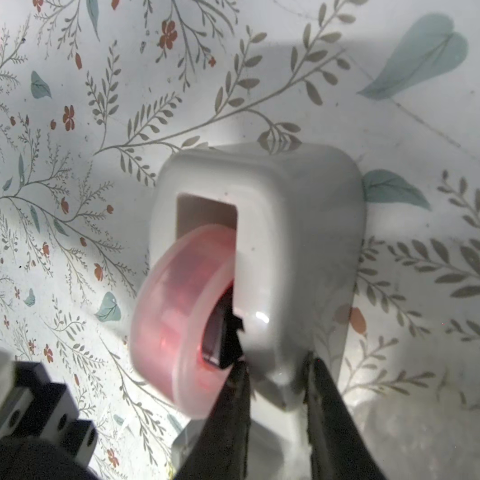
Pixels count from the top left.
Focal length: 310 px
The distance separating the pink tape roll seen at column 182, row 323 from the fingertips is 1.5 inches.
